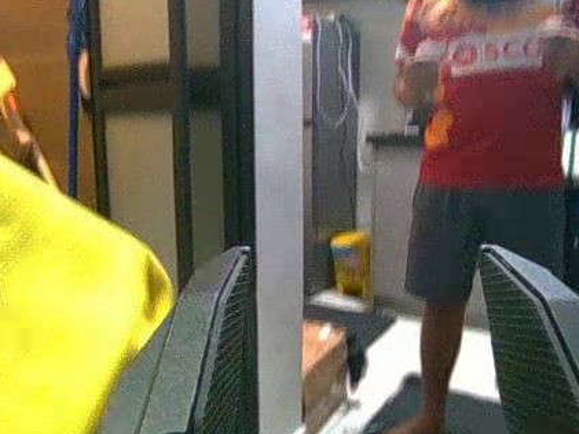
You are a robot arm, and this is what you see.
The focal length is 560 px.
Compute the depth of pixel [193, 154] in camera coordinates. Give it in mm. The camera is 993 mm from pixel [193, 154].
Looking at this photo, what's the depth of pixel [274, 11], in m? Approximately 1.08 m.
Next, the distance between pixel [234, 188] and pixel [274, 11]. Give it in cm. Somewhere around 36 cm.
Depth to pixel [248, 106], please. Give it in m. Roughly 1.04 m from the viewpoint.
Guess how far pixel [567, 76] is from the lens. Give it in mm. Maybe 1087 mm.
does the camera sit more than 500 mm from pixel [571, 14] Yes
